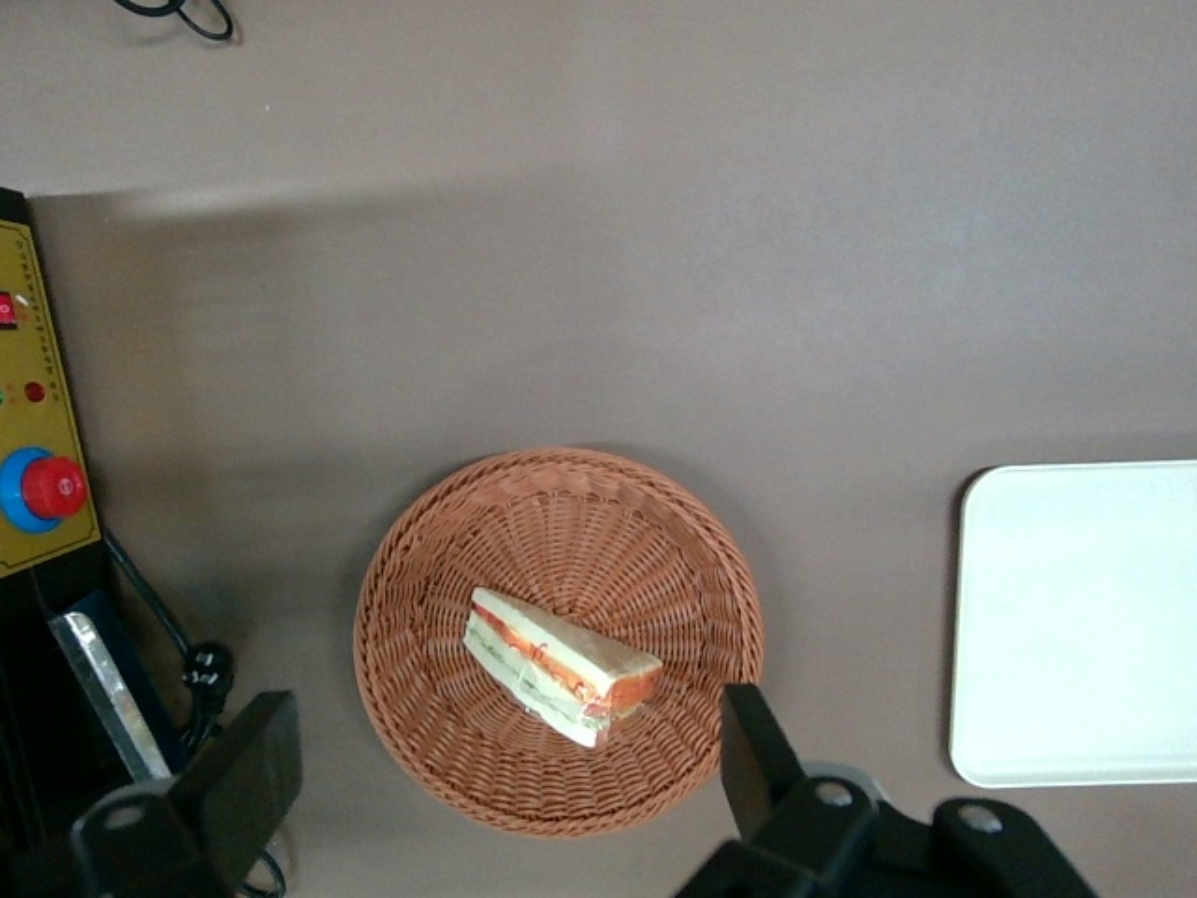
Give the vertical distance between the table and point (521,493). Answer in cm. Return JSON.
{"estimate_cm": 1.5}
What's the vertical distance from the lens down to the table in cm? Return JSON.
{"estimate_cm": 55.0}
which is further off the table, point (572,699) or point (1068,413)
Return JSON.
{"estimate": "point (572,699)"}
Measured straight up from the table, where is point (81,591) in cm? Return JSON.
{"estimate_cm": 3.6}
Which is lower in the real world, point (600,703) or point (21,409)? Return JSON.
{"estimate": "point (21,409)"}
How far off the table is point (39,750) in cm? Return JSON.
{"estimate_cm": 8.7}
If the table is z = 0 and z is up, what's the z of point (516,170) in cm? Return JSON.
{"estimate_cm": 0.0}
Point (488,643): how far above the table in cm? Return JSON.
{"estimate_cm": 4.4}
